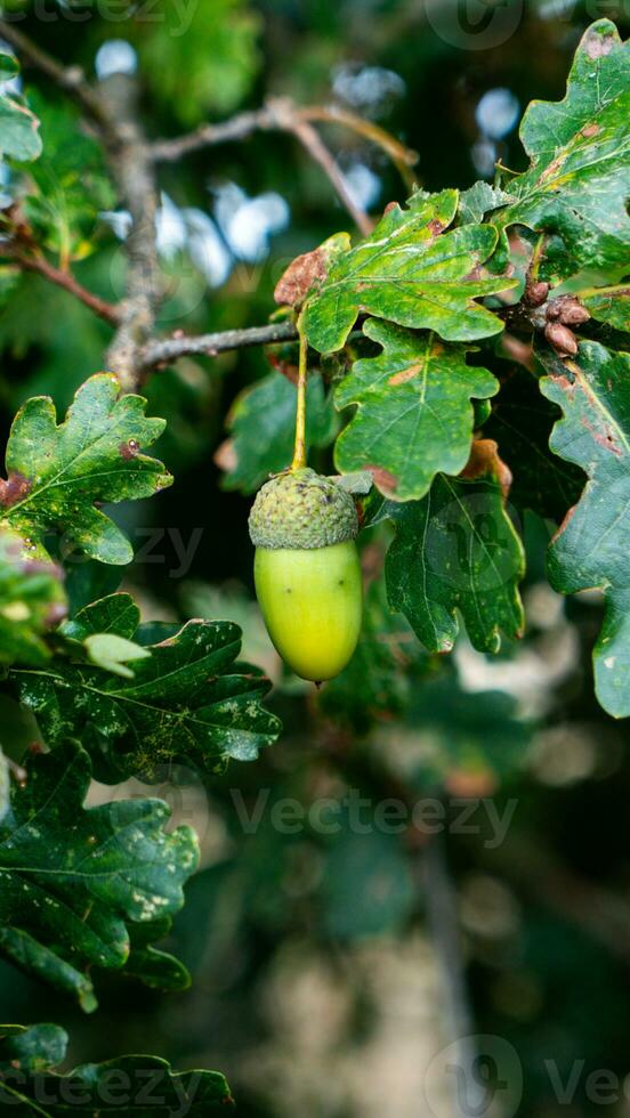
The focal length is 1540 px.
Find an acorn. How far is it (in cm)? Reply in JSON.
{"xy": [308, 572], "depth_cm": 23.0}
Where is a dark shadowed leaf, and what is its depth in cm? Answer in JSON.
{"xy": [458, 558], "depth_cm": 23.7}
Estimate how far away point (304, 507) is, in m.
0.228
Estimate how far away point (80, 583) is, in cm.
27.1
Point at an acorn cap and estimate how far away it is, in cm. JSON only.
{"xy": [301, 512], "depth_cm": 22.7}
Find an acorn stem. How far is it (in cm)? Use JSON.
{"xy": [300, 407], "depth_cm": 22.9}
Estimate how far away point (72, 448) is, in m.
0.235
